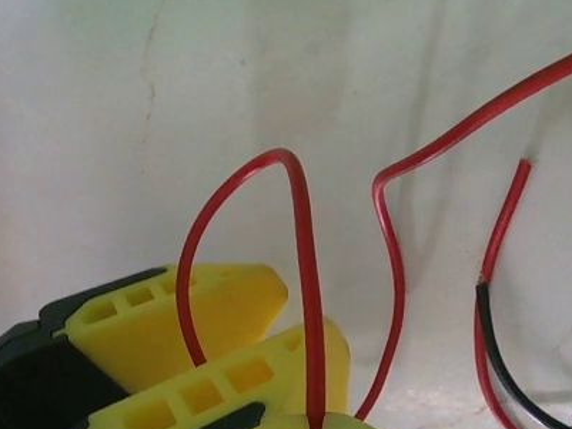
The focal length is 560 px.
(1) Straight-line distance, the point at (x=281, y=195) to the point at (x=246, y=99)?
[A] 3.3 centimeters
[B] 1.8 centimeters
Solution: A
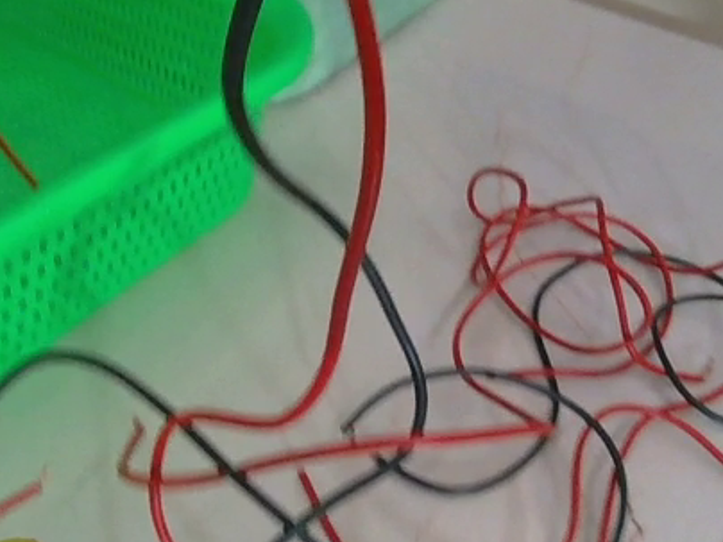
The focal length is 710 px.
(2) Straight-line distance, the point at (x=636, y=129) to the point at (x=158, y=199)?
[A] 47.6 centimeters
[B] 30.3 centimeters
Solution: B
